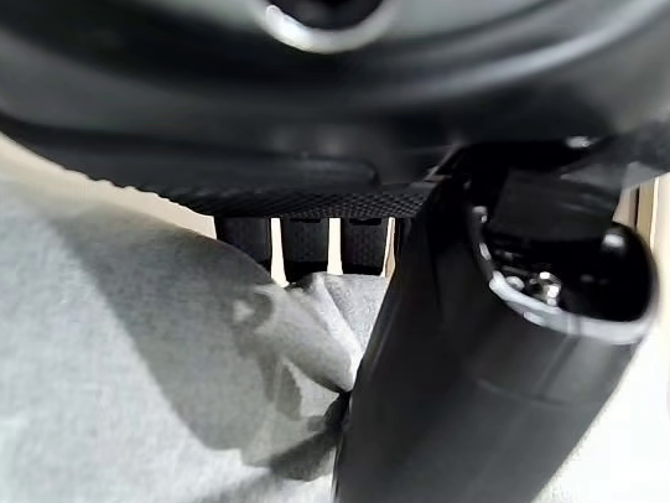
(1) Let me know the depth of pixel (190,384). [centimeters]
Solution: Around 9.0 cm.
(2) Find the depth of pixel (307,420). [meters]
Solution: About 0.096 m from the camera.
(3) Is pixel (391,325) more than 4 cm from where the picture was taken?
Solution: Yes
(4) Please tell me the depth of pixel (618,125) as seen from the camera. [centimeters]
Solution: Estimated at 5.5 cm.
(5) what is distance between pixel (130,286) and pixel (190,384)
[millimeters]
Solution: Around 29 mm.
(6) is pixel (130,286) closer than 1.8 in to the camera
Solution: No
